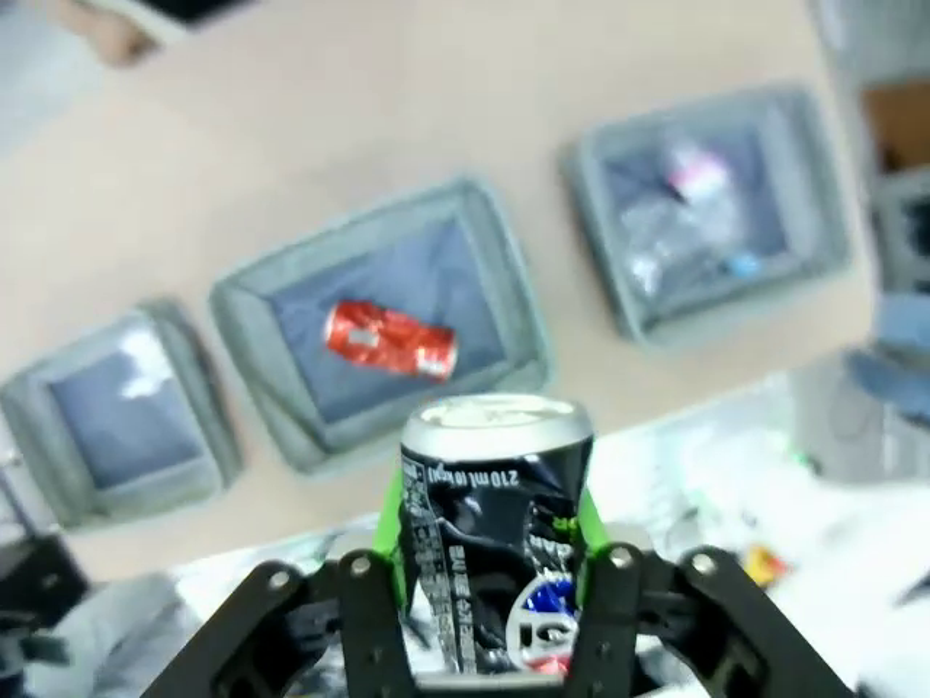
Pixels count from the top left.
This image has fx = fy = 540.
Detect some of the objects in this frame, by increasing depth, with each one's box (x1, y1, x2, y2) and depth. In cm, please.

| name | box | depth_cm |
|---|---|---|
| gray plastic bin | [568, 86, 850, 346] | 50.0 |
| red crushed can | [323, 301, 458, 381] | 50.3 |
| gray plastic bin | [211, 179, 551, 474] | 52.7 |
| gray plastic bin | [0, 302, 241, 529] | 56.3 |
| gray plastic bin | [876, 167, 930, 292] | 120.5 |

